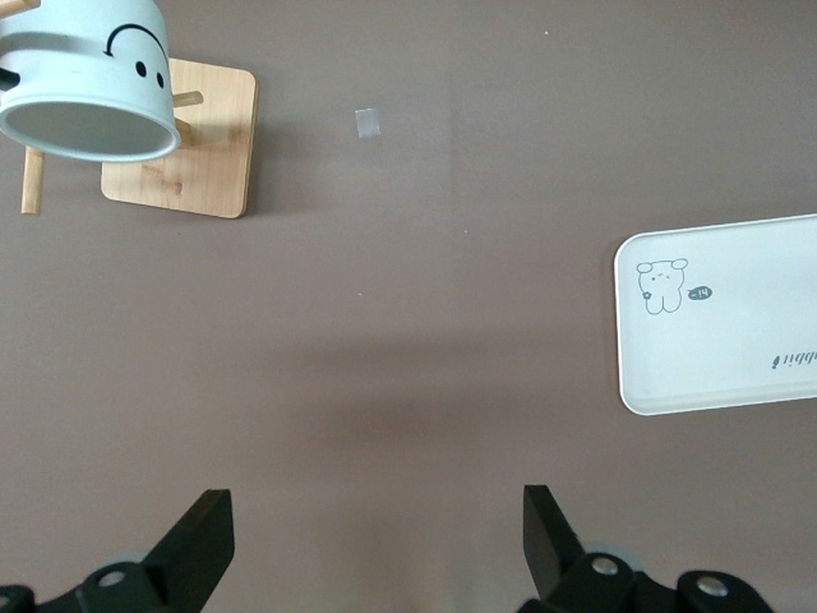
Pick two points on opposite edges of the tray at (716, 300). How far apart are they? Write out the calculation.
Real size: about 21.9 cm
Opposite edges: (710, 226), (729, 406)
Apparent size = sqrt((729 - 710)^2 + (406 - 226)^2) = 181 px
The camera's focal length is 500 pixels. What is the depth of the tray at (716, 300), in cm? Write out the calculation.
Depth = focal length * real size / apparent size = 500 * 21.9 / 181 = 60.5 cm
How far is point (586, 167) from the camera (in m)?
0.556
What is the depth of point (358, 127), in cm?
55.0
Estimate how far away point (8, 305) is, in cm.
58.1
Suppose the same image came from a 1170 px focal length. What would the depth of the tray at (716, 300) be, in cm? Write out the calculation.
Depth = focal length * real size / apparent size = 1170 * 21.9 / 181 = 141.6 cm
